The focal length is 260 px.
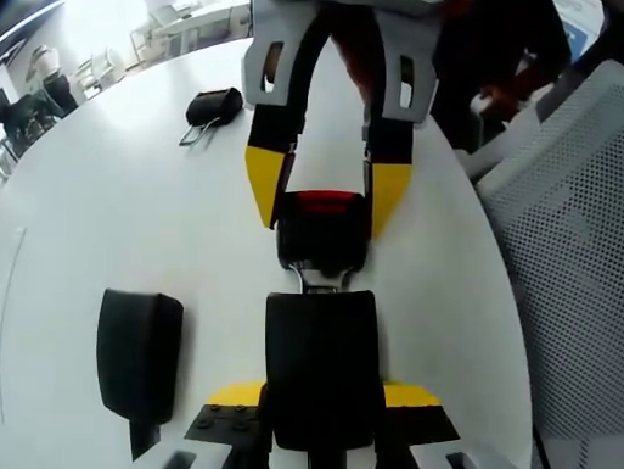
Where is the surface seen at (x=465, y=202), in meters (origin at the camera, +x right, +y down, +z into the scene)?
(0.116, -0.026, 0.171)

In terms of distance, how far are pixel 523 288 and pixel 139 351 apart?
0.25 meters

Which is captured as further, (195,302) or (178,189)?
(178,189)

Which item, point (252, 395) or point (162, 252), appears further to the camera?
point (162, 252)

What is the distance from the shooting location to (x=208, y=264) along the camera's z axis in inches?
5.99

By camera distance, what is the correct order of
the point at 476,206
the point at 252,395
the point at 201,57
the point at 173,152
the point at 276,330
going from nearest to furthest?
1. the point at 252,395
2. the point at 276,330
3. the point at 476,206
4. the point at 173,152
5. the point at 201,57

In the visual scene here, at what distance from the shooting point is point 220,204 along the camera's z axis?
176 millimetres

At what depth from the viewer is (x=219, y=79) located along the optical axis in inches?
11.48

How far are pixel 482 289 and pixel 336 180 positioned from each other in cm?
12.5

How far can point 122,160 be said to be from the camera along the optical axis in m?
0.22

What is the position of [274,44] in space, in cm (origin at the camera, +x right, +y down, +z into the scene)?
(-1.9, -9.4, 10.1)

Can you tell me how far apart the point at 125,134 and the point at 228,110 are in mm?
157

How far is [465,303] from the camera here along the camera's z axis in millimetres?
132

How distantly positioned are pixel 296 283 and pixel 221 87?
0.28 meters

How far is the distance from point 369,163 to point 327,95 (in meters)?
0.17

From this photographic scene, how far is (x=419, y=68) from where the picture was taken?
0.10 m

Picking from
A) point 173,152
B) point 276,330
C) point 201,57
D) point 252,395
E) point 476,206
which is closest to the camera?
point 252,395

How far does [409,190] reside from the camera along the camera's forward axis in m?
0.18

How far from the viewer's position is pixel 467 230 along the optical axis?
15.8 cm

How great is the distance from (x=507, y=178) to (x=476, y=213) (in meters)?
0.05

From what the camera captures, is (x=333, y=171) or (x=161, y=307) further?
(x=333, y=171)

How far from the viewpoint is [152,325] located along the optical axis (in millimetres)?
108

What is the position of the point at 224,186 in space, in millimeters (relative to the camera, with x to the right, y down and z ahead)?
(-66, -36, 184)
